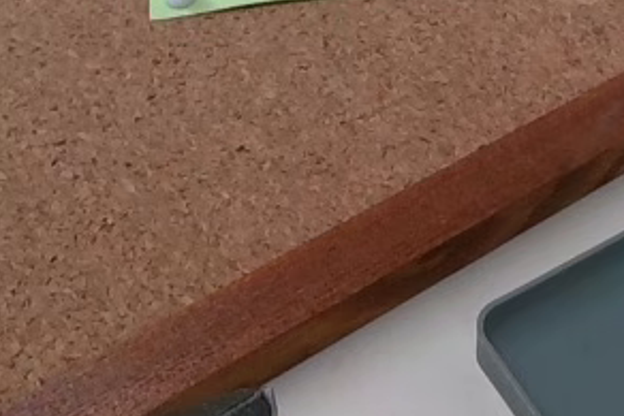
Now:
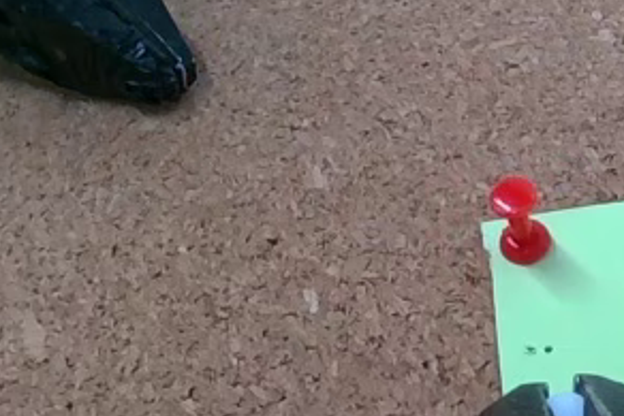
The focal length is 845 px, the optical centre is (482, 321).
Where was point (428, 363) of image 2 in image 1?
out of view
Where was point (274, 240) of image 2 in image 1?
out of view
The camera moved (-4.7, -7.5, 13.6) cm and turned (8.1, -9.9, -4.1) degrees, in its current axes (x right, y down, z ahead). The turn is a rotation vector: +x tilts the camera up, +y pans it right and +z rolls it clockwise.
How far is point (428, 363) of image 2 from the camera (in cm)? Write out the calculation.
Same point in image 1: out of view, so can't triangulate
Depth by eye ≈ 11.6 cm
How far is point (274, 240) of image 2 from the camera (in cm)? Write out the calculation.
Same point in image 1: out of view, so can't triangulate
Depth by eye ≈ 13.1 cm
